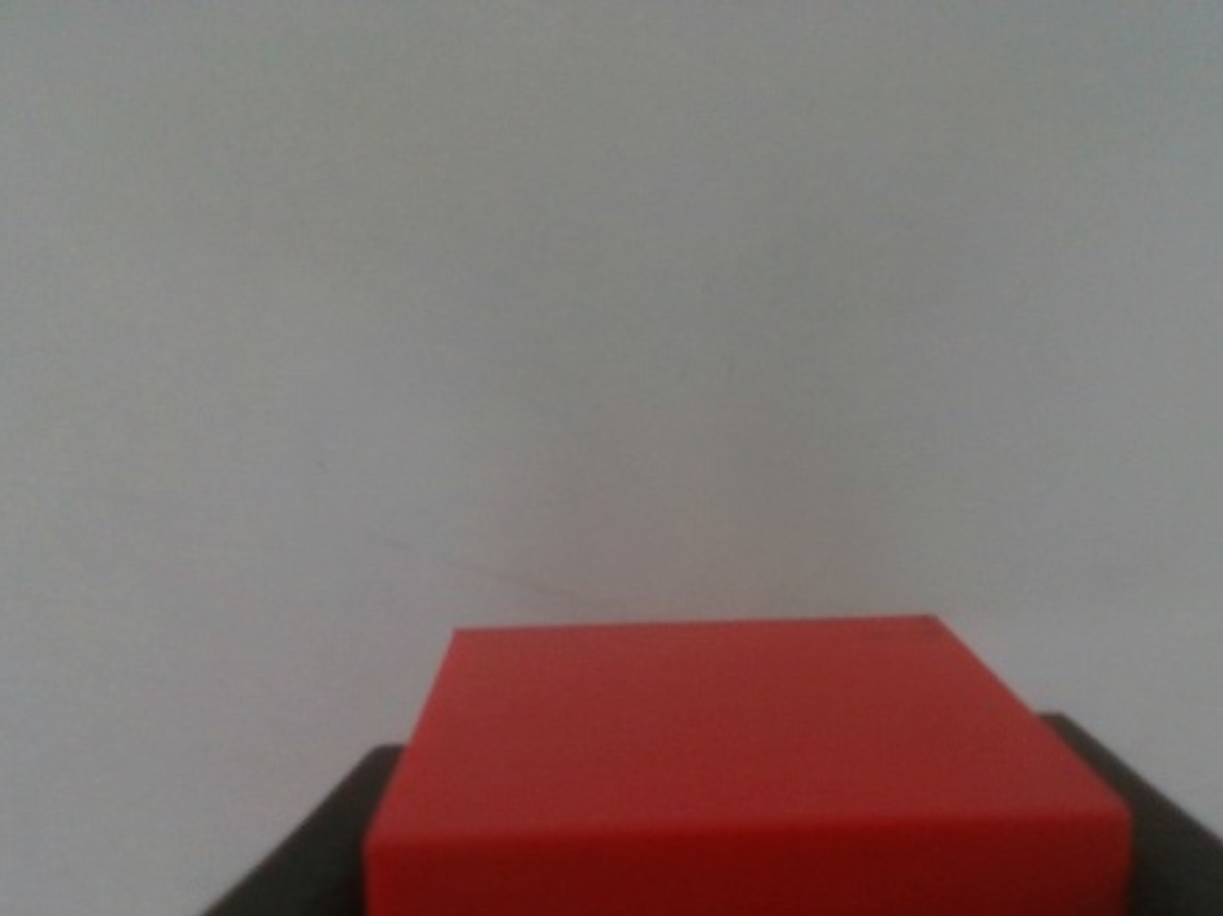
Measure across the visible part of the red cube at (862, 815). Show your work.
Real size: about 5.6 cm
Edge pixels: (379, 815), (1125, 815)
Size in pixels = 1125 - 379 = 746 px
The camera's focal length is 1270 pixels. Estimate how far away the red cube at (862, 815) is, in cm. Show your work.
Depth = focal length * real size / size in pixels = 1270 * 5.6 / 746 = 9.5 cm
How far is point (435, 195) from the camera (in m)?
0.168
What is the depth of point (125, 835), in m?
0.166
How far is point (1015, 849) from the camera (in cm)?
9.5
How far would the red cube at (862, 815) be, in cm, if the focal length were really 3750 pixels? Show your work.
Depth = focal length * real size / size in pixels = 3750 * 5.6 / 746 = 28.2 cm
